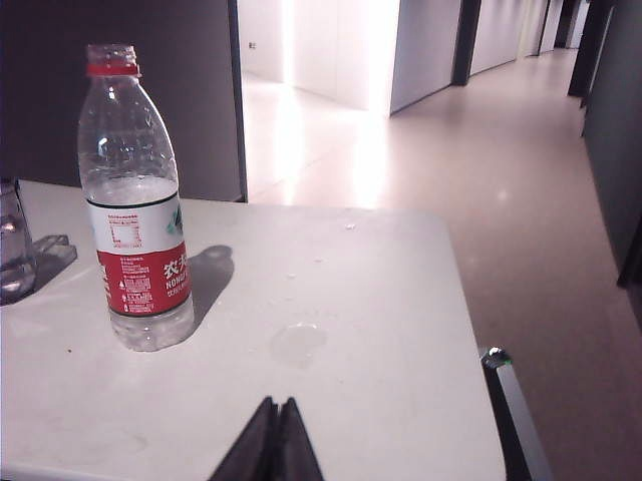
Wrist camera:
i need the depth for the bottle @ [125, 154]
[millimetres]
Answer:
308 millimeters
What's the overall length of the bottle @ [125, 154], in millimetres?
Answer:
227 millimeters
